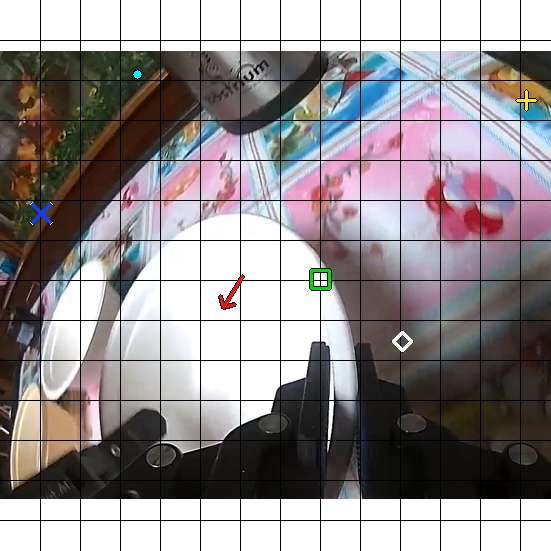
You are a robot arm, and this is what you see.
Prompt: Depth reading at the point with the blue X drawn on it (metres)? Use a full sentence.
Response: The point with the blue X drawn on it lies at roughly 1.182 m from the camera.

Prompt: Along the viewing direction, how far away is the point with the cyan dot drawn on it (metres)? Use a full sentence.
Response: From the lens, the point with the cyan dot drawn on it is about 0.965 m away.

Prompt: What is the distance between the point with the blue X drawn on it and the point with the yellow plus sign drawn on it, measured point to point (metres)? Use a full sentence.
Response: Measured point to point, the point with the blue X drawn on it and the point with the yellow plus sign drawn on it are 1.489 m apart.

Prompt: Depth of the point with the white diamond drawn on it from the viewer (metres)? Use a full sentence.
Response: From the viewpoint of this photo, the point with the white diamond drawn on it is 0.152 m away.

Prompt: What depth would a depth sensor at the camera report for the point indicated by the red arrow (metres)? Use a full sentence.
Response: The point indicated by the red arrow sits 0.181 m from the camera.

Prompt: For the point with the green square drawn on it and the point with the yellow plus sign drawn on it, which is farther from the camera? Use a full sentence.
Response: Seen from the camera, of the point with the green square drawn on it and the point with the yellow plus sign drawn on it the further one is the point with the yellow plus sign drawn on it.

